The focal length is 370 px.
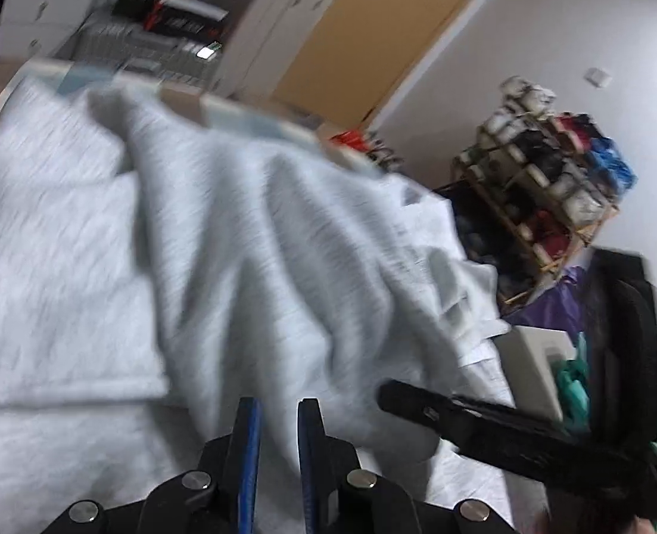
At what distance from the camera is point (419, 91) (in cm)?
207.7

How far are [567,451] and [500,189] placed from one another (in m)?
1.424

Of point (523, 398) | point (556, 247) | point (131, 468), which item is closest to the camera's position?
point (131, 468)

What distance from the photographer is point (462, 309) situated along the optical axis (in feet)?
1.228

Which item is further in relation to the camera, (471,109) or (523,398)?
(471,109)

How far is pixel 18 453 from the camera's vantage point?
0.348ft

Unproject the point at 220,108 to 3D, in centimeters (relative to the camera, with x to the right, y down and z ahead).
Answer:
(-14.2, -22.6, 47.0)

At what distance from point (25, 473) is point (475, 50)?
7.788 feet

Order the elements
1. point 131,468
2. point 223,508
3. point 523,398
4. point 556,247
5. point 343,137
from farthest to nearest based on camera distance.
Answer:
point 343,137 → point 556,247 → point 523,398 → point 131,468 → point 223,508

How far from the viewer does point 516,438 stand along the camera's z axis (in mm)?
140

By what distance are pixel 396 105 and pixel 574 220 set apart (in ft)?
4.791

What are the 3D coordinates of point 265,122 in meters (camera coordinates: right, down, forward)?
(-0.085, -0.214, 0.510)

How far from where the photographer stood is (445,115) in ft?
6.323

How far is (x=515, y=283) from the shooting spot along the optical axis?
1306mm

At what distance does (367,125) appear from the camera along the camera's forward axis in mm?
2298

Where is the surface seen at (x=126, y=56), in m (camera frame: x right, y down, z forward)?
(-0.553, -0.648, 0.841)

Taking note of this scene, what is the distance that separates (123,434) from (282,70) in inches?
55.83

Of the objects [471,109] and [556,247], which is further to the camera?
[471,109]

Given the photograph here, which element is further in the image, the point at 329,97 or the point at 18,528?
the point at 329,97

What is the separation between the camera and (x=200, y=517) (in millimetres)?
61

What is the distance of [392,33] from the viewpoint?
1.805m

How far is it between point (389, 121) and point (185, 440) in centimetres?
238.6

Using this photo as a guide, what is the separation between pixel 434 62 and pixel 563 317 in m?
1.694
